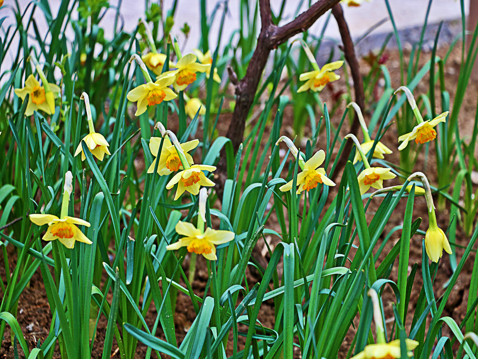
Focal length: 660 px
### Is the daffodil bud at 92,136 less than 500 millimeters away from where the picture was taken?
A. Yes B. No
B

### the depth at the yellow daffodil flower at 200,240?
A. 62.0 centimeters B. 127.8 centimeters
A

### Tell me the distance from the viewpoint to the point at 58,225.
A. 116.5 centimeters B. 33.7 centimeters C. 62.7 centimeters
C

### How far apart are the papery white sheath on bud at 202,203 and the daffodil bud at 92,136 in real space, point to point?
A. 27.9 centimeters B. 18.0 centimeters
B

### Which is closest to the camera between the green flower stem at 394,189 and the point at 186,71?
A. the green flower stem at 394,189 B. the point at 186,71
A

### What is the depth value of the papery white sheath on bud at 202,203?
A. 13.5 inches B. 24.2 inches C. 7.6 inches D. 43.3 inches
B

